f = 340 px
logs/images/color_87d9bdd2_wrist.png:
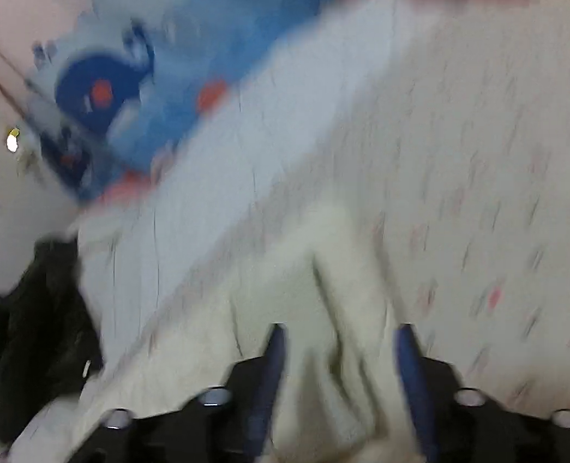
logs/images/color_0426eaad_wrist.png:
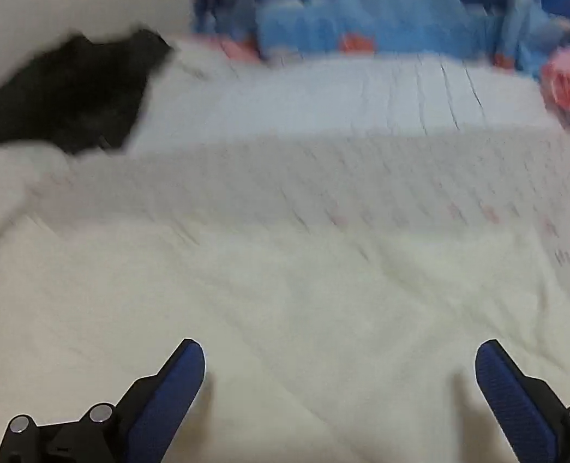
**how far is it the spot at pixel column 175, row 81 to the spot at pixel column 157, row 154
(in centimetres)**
27.7cm

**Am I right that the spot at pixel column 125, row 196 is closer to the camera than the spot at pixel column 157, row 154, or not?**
Yes

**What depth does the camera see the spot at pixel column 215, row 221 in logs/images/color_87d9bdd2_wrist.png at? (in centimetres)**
48.9cm

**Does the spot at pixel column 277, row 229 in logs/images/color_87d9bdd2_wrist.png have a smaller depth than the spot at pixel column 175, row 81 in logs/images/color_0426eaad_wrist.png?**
Yes

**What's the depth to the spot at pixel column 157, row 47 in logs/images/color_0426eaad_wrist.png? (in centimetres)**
70.1cm

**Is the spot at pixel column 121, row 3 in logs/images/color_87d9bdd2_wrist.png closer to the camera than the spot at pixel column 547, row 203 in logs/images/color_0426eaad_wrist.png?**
No

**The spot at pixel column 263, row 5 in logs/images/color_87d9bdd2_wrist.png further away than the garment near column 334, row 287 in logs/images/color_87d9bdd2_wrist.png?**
Yes

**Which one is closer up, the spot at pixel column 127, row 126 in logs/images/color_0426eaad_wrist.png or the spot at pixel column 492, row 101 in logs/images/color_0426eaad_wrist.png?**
The spot at pixel column 492, row 101 in logs/images/color_0426eaad_wrist.png

